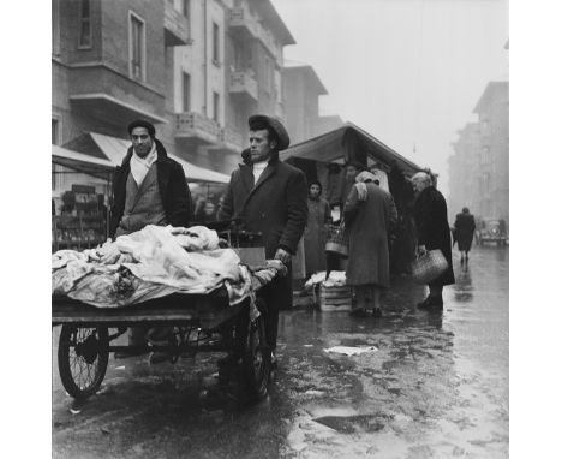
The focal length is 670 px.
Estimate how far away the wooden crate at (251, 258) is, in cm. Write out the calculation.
Opposite edges: (234, 250), (264, 249)
Actual size ~ 21.0 cm
Size in pixels = sqrt((264 - 234)**2 + (250 - 249)**2) = 30 px
Distance from the camera = focal length * actual size / size in pixels = 670 * 21.0 / 30 = 469.0 cm
